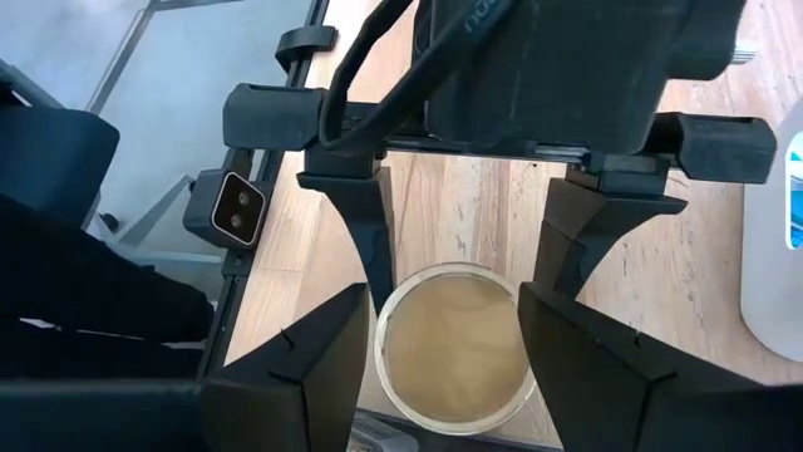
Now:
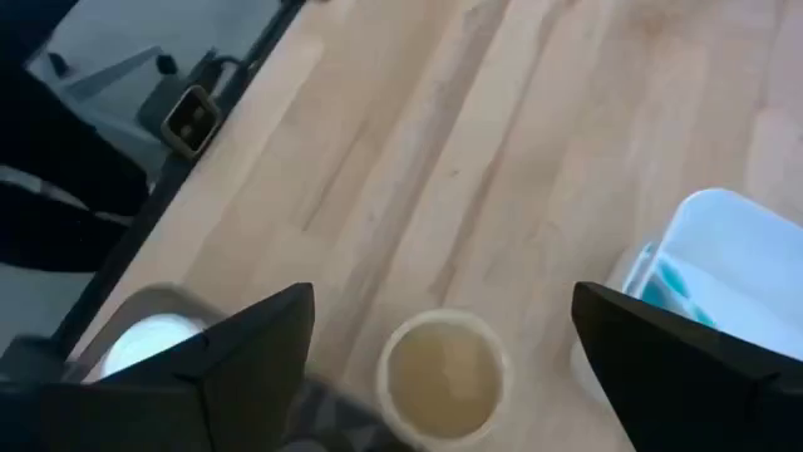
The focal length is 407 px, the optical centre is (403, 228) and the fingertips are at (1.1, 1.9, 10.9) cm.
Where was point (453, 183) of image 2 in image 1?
[538, 175]
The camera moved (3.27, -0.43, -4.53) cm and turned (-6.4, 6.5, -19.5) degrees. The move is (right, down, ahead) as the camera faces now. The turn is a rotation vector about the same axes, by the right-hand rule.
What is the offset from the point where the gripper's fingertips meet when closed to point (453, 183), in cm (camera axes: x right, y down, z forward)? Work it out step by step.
Match in image 1: (538, 175)
Lens distortion: small
With the camera's turn undone = (538, 175) rotated by (6.4, -6.5, 19.5) degrees = (508, 171)
Parallax in x = 508 - 453 = 55 px
Pixels from centre = 508 - 403 = 105 px
Depth = (focal length · move right - pixels from centre · move ahead) / parallax = (407 · 3.27 - 105 · (-4.53)) / 55 = (1330.89 - (-475.65)) / 55 = 1806.54 / 55 = 32.8 cm
Right of the camera = (x - centre x) · depth / focal length = (453 - 403) · 32.8 / 407 = 4.0 cm
Down from the camera = (y - centre y) · depth / focal length = (183 - 228) · 32.8 / 407 = -3.6 cm
From the fingertips = (right, down, depth) - fingertips = (4.0, -3.6, 32.8) - (1.1, 1.9, 10.9) = (2.9, -5.5, 21.9) cm
Between the fingers? no
